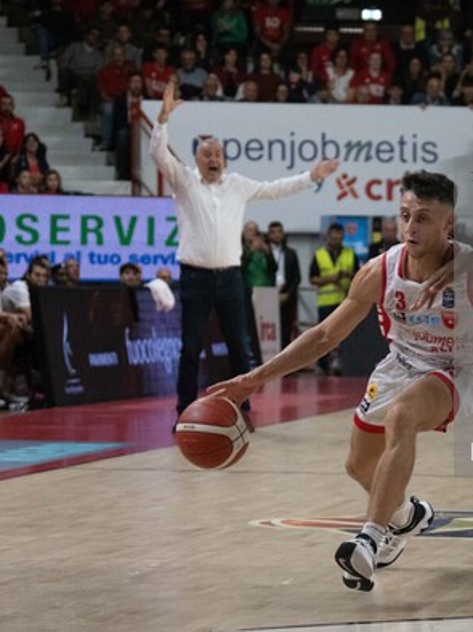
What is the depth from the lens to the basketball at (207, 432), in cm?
653.5
